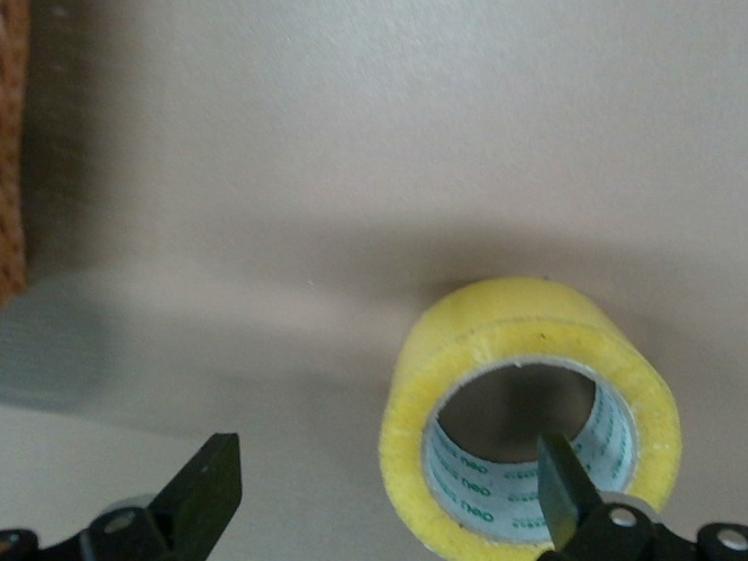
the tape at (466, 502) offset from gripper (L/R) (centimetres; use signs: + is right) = +2.8
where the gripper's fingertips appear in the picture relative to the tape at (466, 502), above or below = above
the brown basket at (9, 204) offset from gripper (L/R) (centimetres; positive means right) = -14.0
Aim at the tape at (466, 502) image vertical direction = down
